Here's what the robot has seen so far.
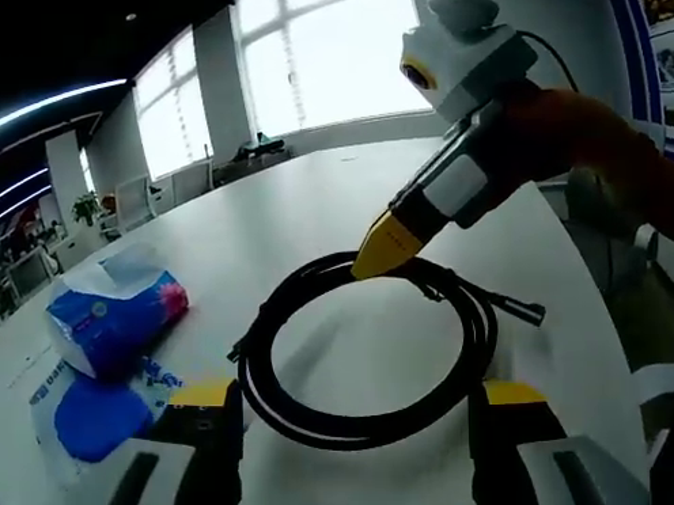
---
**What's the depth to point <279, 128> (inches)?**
93.6 inches

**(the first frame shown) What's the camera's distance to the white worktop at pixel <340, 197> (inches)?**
21.1 inches

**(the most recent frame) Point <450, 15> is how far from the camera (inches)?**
4.2 inches

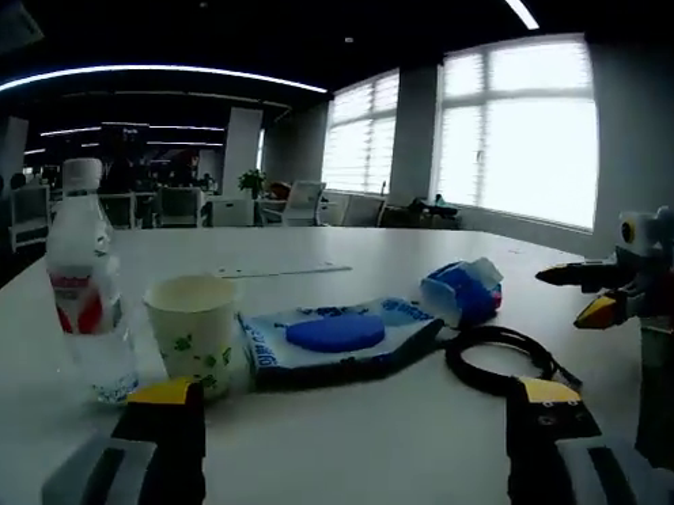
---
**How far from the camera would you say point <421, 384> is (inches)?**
9.3 inches

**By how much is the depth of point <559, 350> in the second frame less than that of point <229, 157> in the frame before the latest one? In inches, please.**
93.5 inches

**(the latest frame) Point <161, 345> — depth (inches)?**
6.7 inches

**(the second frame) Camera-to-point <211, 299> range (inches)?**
8.3 inches

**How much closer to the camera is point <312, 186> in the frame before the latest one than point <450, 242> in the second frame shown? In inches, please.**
17.0 inches

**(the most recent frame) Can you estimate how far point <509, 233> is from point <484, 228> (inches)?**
9.7 inches

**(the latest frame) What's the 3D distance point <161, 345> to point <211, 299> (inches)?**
2.2 inches

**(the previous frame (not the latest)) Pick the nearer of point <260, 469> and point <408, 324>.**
point <260, 469>

